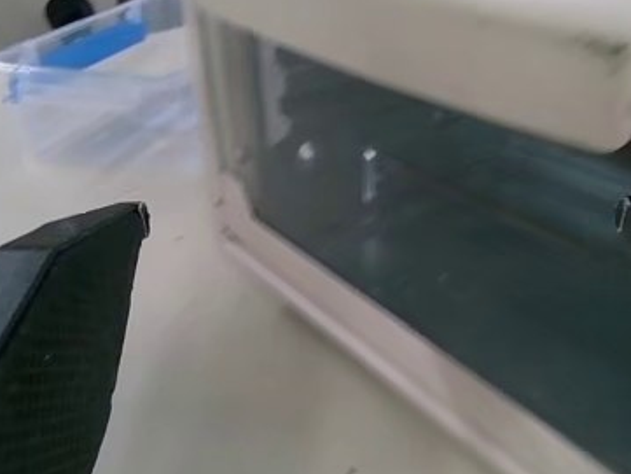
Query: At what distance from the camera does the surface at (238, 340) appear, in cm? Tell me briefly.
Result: Measured from the camera, the surface at (238, 340) is 31.3 centimetres away.
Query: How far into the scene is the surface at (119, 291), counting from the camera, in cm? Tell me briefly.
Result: From where the picture was taken, the surface at (119, 291) is about 9.4 centimetres away.
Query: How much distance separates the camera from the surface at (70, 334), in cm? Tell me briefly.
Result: The depth of the surface at (70, 334) is 7.6 centimetres.
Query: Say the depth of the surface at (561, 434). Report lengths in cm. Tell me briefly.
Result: Looking through the camera, the surface at (561, 434) is about 19.2 centimetres away.
